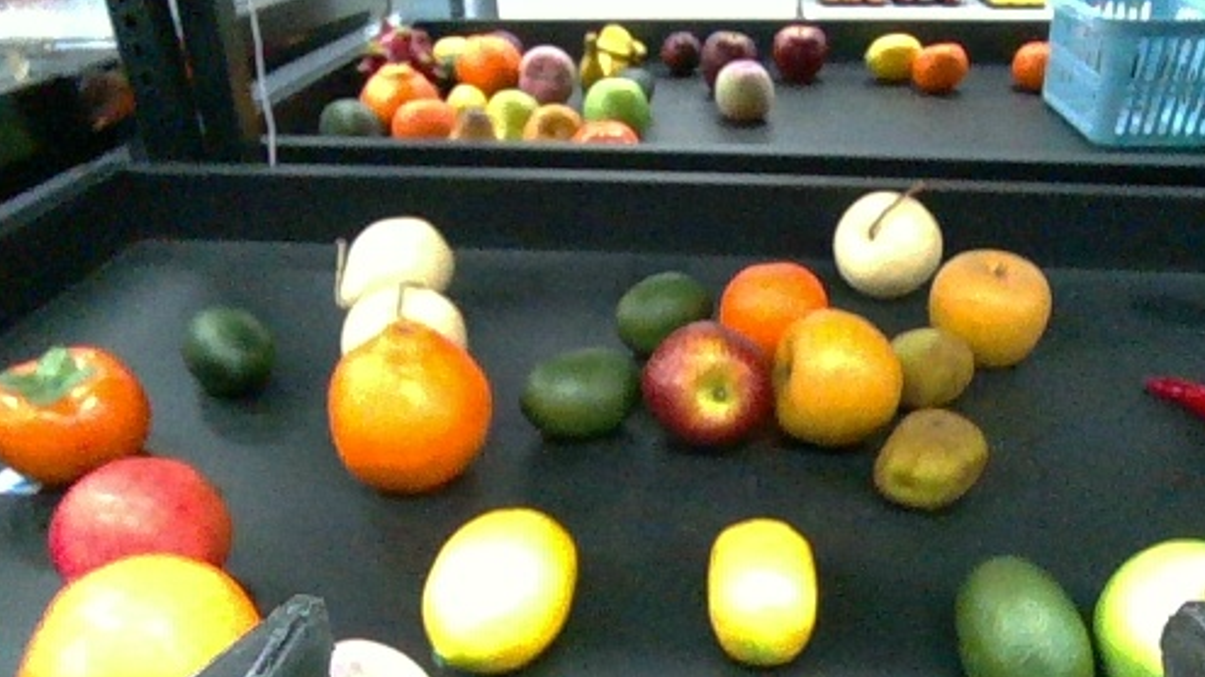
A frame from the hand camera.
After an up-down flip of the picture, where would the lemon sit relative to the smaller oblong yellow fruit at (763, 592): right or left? left
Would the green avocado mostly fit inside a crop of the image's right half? yes
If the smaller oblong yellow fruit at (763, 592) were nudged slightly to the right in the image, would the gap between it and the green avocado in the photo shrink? yes
